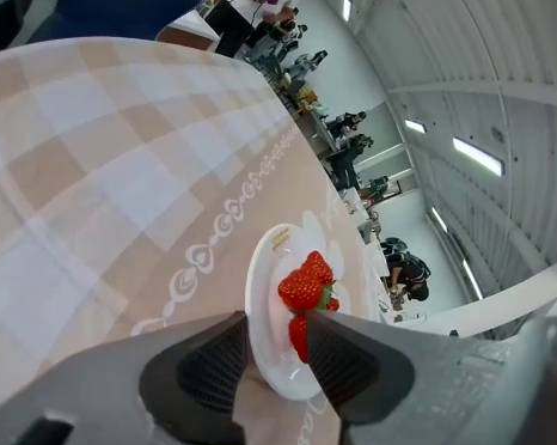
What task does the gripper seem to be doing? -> Handling red fruit at a plate
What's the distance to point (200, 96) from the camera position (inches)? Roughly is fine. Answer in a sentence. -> From the lens, point (200, 96) is about 6 in away.
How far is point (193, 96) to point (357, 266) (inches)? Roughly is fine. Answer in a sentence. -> The distance separating point (193, 96) and point (357, 266) is roughly 16 in.
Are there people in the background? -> Yes, several people can be seen in the background.
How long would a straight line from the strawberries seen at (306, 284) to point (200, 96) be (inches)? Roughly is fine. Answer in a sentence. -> As the crow flies, the strawberries seen at (306, 284) to point (200, 96) is 8 in.
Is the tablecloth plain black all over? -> No, it is not.
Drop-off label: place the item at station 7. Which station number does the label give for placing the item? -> The label says to place the item at station 7.
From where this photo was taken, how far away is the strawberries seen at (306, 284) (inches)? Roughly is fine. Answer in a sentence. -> The camera is separated from the strawberries seen at (306, 284) by 5 in.
